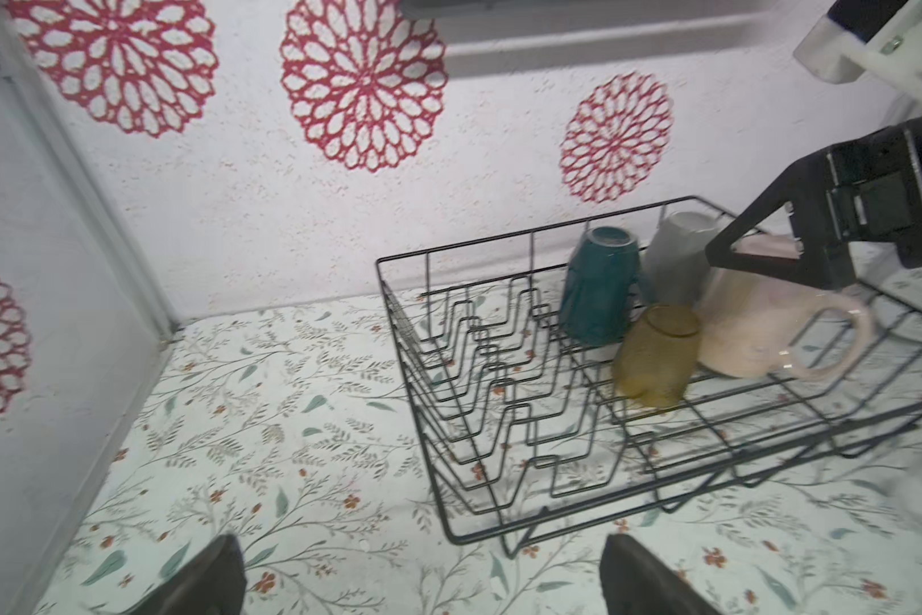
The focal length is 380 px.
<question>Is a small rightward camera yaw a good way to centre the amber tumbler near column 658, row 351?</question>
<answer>yes</answer>
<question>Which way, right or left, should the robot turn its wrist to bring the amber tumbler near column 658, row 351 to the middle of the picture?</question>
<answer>right</answer>
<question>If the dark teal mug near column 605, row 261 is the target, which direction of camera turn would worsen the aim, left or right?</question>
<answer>left</answer>
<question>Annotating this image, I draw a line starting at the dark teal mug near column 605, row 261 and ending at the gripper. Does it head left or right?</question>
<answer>left</answer>
